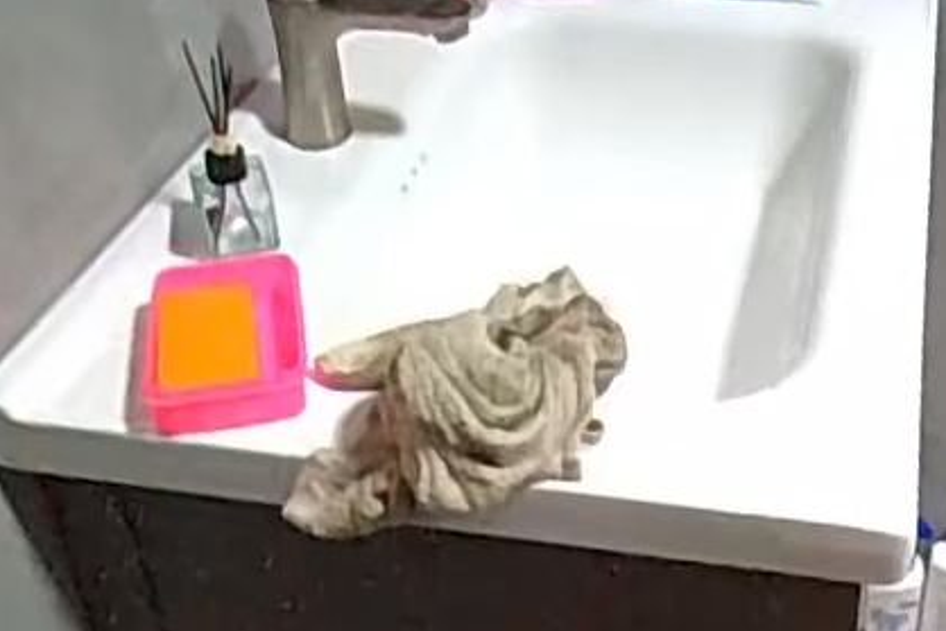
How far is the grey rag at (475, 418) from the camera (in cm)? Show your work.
Edges: (295, 479), (626, 358)
Actual size ≈ 17.1 cm
Apparent size = √((626 - 295)² + (479 - 358)²) = 352 px
Focal length ≈ 1350 px
Depth = focal length · actual size / apparent size = 1350 · 17.1 / 352 = 65.6 cm
